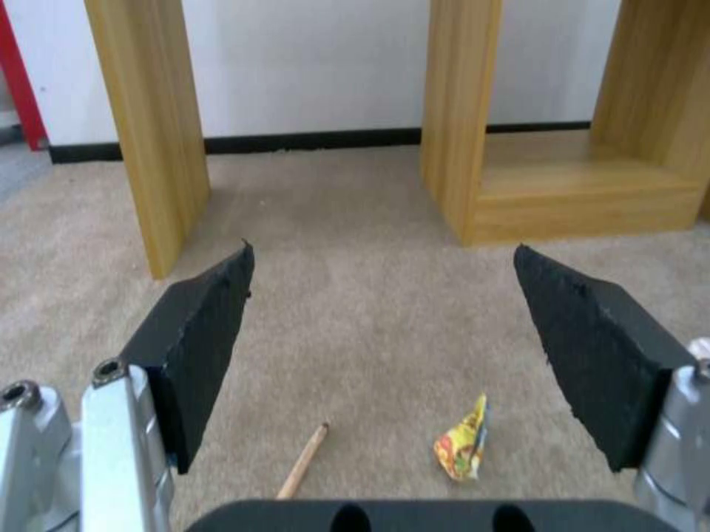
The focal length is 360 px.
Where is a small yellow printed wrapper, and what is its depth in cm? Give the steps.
Pixel: (464, 442)
Endpoints: (441, 436), (485, 438)
Size in the image = √((485 − 441)² + (438 − 436)²) = 44 px
Real size ≈ 5.8 cm
Distance = focal length × real size / size in the image = 360 × 5.8 / 44 = 47.5 cm
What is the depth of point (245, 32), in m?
1.164
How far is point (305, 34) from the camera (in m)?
1.187
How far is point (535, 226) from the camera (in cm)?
81.9
